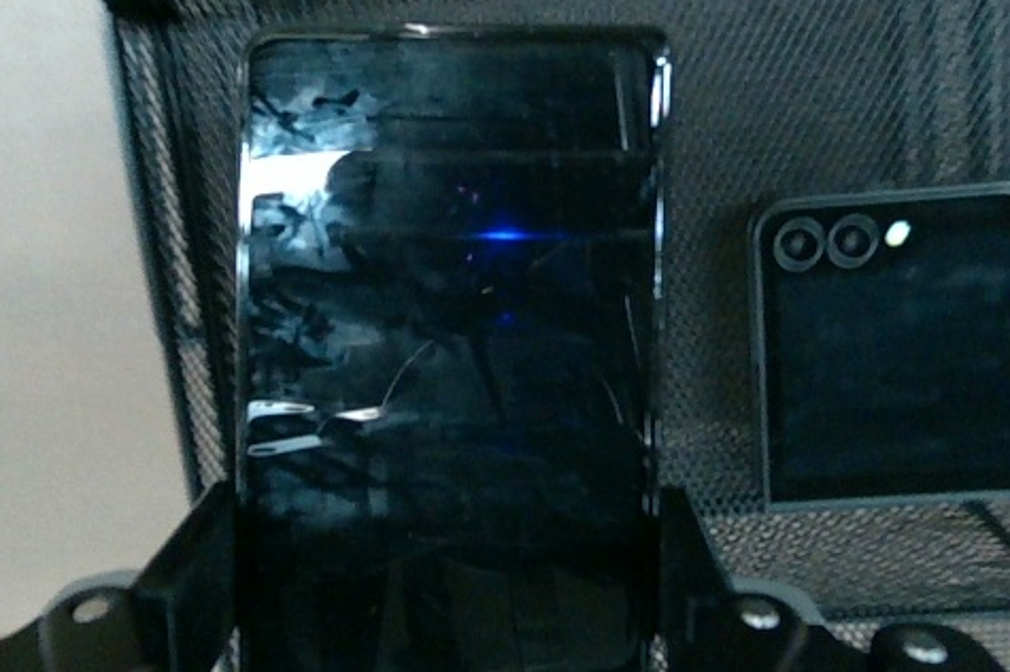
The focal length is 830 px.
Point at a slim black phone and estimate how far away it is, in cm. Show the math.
Position in the image: (896, 300)
Edges: (892, 192), (905, 498)
Size in pixels = sqrt((905 - 892)^2 + (498 - 192)^2) = 306 px
Real size ≈ 8.1 cm
Distance from the camera = focal length * real size / size in pixels = 830 * 8.1 / 306 = 22.0 cm
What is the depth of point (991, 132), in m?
0.248
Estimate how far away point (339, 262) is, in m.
0.136
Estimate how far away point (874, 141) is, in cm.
23.5
